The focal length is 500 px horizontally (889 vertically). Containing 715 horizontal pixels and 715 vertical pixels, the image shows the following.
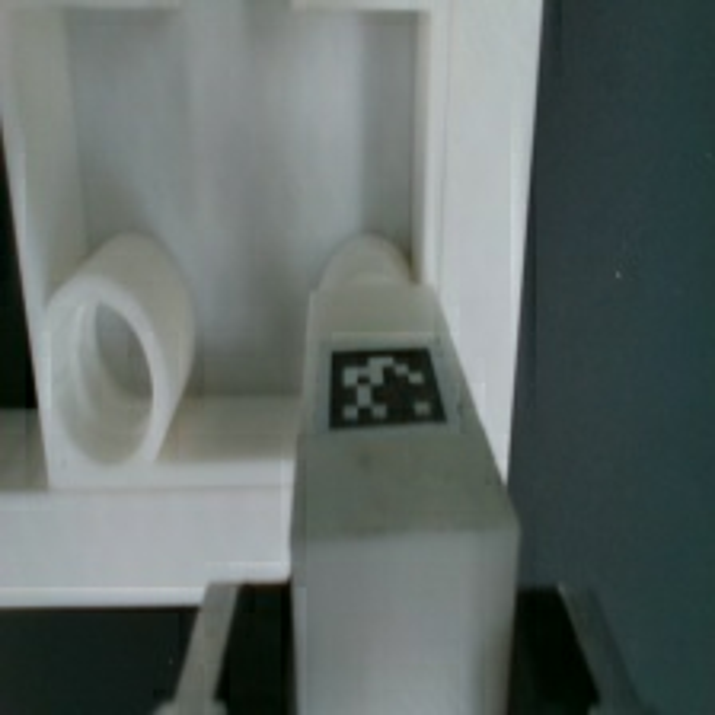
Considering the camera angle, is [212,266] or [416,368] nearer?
[416,368]

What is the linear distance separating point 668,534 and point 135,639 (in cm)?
18.8

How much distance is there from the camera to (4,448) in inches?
5.80

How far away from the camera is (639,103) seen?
0.485 feet

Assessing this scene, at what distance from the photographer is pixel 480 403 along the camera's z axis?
0.133 metres

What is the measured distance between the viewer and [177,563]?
14.0 centimetres

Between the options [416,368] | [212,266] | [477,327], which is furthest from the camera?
[212,266]

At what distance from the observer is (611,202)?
0.504 ft

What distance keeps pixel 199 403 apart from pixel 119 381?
24 mm

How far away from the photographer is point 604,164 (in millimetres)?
151

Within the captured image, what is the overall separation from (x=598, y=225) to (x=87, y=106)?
0.150m

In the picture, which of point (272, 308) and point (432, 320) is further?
point (272, 308)

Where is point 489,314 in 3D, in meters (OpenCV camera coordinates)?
(0.032, -0.005, 0.128)

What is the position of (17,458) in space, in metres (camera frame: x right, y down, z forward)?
(-0.099, 0.017, 0.145)

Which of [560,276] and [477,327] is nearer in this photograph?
[477,327]

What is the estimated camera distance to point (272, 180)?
14.7cm

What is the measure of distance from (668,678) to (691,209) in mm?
102

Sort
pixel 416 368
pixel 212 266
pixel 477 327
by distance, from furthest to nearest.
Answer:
pixel 212 266, pixel 477 327, pixel 416 368

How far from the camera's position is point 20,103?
11.8 centimetres

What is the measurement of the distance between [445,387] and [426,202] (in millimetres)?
45

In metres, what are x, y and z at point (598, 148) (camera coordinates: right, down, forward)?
(0.070, -0.034, 0.150)

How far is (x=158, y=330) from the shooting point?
0.427 ft

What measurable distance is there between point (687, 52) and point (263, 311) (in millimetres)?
131
